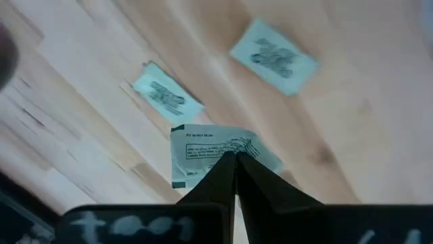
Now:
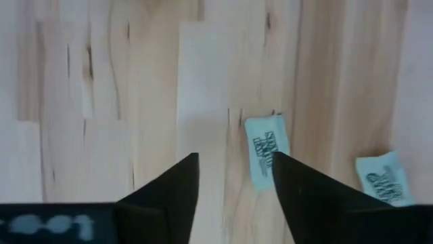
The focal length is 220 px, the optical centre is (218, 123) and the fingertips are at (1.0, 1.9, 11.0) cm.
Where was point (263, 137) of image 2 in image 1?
[152, 89]
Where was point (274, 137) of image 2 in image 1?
[159, 83]
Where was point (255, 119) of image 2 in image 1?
[138, 80]
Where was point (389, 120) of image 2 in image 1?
out of view
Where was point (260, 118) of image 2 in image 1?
[141, 77]
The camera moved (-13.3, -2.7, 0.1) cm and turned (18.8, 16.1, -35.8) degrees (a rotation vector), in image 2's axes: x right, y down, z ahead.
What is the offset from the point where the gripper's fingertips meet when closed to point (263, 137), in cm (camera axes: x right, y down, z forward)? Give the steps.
In image 1: (152, 89)
Lens distortion: small
Corrected for the turn = (152, 89) rotated by (-18.8, -16.1, 35.8) degrees = (98, 102)
Parallax in x = 98 - 263 = -165 px
Pixels from centre = 98 - 218 = -120 px
Depth = (focal length * move right - pixels from centre * move ahead) / parallax = (220 * (-13.3) - (-120) * 0.1) / (-165) = (-2926 - (-12)) / (-165) = -2914 / (-165) = 17.7 cm
Right of the camera = (x - centre x) * depth / focal length = (263 - 218) * 17.7 / 220 = 3.6 cm
Down from the camera = (y - centre y) * depth / focal length = (137 - 123) * 17.7 / 220 = 1.1 cm
From the fingertips = (right, down, depth) - fingertips = (3.6, 1.1, 17.7) - (1.0, 1.9, 11.0) = (2.6, -0.8, 6.7) cm
Between the fingers? no
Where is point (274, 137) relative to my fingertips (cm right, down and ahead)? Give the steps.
In image 1: (159, 83)
Lens distortion: small
Corrected for the turn = (159, 83) rotated by (-18.8, -16.1, 35.8) degrees = (109, 102)
Parallax in x = 109 - 274 = -165 px
Pixels from centre = 109 - 218 = -109 px
Depth = (focal length * move right - pixels from centre * move ahead) / parallax = (220 * (-13.3) - (-109) * 0.1) / (-165) = (-2926 - (-10.9)) / (-165) = -2915.1 / (-165) = 17.7 cm
Right of the camera = (x - centre x) * depth / focal length = (274 - 218) * 17.7 / 220 = 4.5 cm
Down from the camera = (y - centre y) * depth / focal length = (137 - 123) * 17.7 / 220 = 1.1 cm
From the fingertips = (right, down, depth) - fingertips = (4.5, 1.1, 17.7) - (1.0, 1.9, 11.0) = (3.5, -0.8, 6.7) cm
Between the fingers? no
